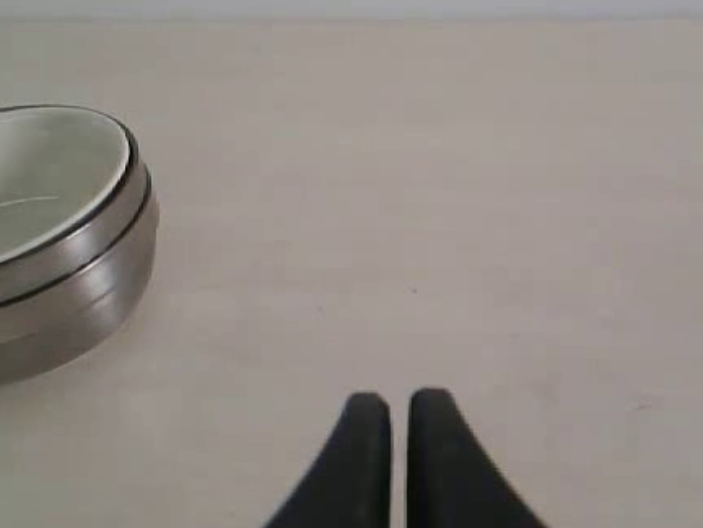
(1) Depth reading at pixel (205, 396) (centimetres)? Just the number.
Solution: 35.7
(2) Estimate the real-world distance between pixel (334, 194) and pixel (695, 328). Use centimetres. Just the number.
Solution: 21.2
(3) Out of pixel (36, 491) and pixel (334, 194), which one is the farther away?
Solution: pixel (334, 194)
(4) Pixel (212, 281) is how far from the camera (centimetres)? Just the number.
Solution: 41.8
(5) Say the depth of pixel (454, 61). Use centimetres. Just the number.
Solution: 59.3
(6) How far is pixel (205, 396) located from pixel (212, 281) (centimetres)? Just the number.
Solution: 7.9
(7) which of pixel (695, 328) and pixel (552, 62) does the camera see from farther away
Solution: pixel (552, 62)
